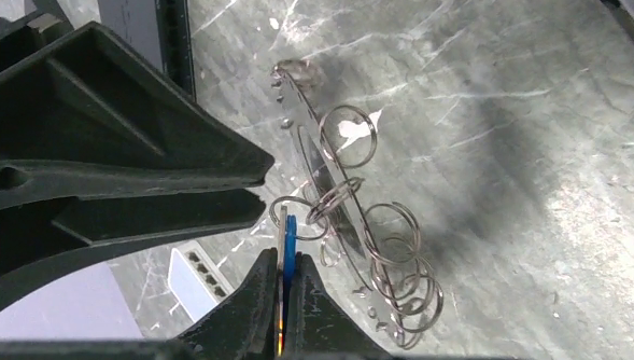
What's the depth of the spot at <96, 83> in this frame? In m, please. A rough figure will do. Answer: Roughly 0.16m.
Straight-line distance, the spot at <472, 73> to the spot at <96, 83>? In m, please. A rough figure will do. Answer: Somewhere around 0.15m.
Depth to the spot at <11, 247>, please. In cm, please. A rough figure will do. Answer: The depth is 16cm.
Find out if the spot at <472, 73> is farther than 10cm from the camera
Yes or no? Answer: Yes
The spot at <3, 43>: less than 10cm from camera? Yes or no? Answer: No
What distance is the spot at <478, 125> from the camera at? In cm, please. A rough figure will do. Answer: Depth: 21cm.
